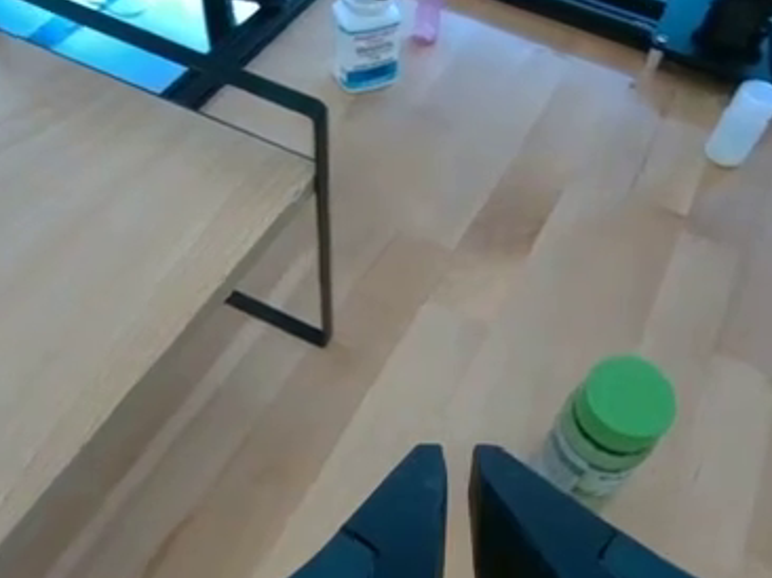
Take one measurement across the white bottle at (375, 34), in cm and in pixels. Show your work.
Real span ≈ 5.0 cm
Edges: (336, 34), (399, 34)
Span in the image = 399 − 336 = 63 px
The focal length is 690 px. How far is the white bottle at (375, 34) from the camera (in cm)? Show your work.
Depth = focal length × real span ÷ span in the image = 690 × 5.0 ÷ 63 = 54.8 cm
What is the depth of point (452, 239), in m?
0.50
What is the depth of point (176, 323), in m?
0.27
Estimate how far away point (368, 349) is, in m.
0.45
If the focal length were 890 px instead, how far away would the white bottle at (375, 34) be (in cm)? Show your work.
Depth = focal length × real span ÷ span in the image = 890 × 5.0 ÷ 63 = 70.6 cm
